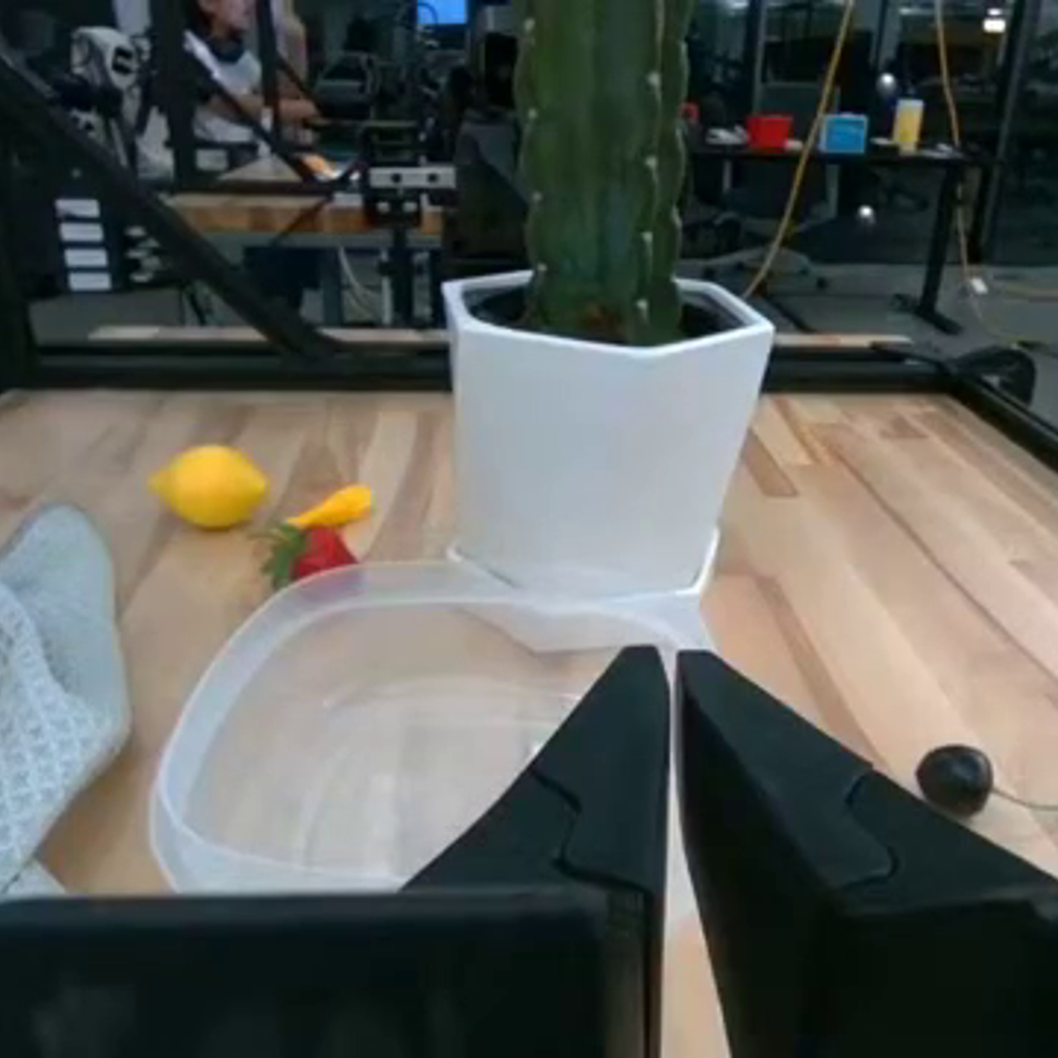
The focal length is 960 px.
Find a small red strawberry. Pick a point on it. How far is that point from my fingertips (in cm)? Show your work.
Where the fingertips would meet: pixel (692, 691), depth ≈ 10.9 cm
Small red strawberry: pixel (307, 548), depth ≈ 44.5 cm
Forward = object depth − fingertip depth = 44.5 − 10.9 = 33.6 cm
Right of the fingertips ≈ -14.6 cm
Down from the fingertips ≈ -0.9 cm
Straight-line distance = √(forward² + right² + down²) = √(33.6² + (-14.6)² + (-0.9)²) = 36.6 cm
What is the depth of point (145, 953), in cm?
3.5
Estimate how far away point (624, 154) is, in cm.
34.7
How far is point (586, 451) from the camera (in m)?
0.37
